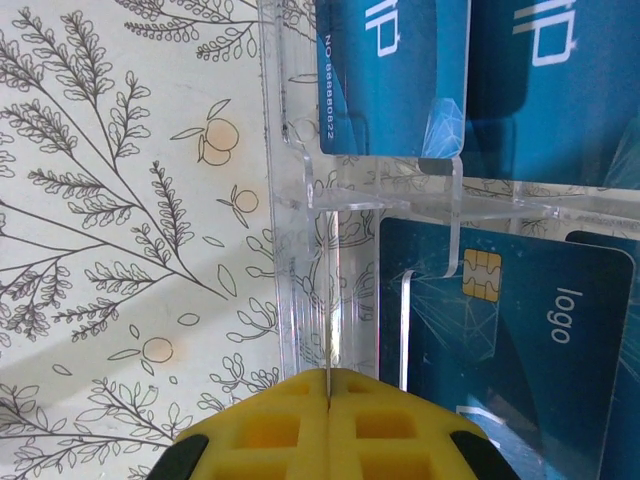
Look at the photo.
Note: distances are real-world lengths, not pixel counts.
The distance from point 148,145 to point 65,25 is 1.3 in.
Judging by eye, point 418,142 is 3.2 in from the camera.
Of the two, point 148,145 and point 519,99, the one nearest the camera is point 519,99.
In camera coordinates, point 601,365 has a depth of 2.8 in.
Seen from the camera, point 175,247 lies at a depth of 4.6 in.
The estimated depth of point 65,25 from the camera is 3.8 in.
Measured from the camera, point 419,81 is 3.1 in away.
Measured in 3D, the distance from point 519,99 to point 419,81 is 0.8 in.
